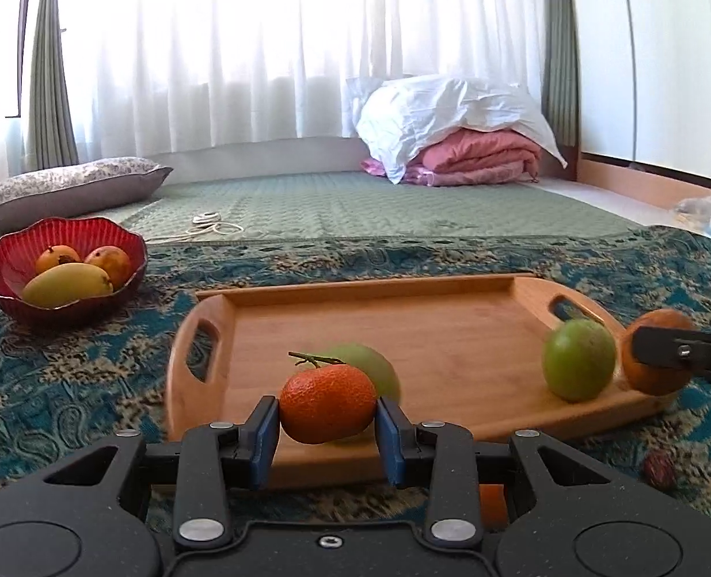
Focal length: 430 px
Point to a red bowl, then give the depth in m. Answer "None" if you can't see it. (62, 262), 0.429 m
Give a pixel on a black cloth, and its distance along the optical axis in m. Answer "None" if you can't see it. None
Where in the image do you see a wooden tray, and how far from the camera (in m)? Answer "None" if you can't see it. (425, 336), 0.373 m
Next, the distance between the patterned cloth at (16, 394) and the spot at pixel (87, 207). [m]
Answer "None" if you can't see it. 1.063
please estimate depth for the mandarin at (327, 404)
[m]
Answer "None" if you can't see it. 0.141
